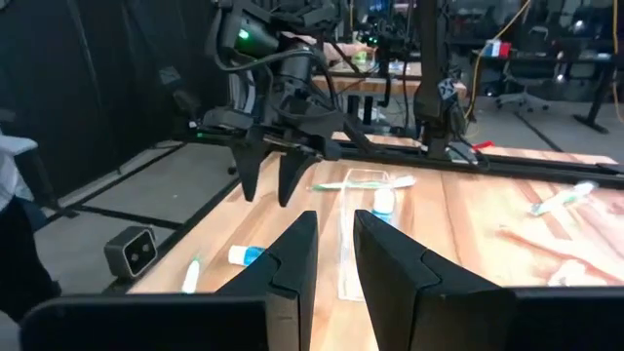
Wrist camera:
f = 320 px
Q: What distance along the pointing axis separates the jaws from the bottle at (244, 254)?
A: About 242 millimeters
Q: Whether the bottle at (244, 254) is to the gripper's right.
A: No
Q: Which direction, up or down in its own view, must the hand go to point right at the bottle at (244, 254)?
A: Down
